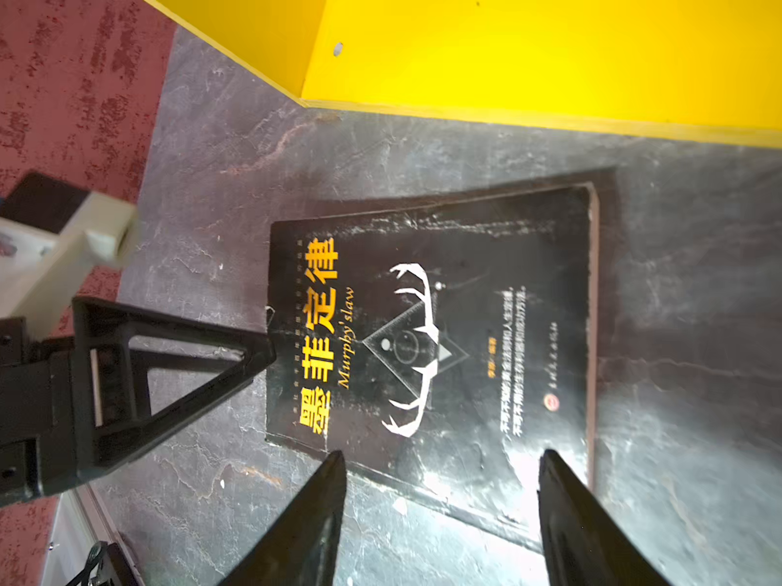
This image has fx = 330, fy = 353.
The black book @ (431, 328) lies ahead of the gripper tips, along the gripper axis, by 0.08 m.
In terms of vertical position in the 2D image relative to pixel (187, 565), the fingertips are further up.
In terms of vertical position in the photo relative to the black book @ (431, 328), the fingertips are further down.
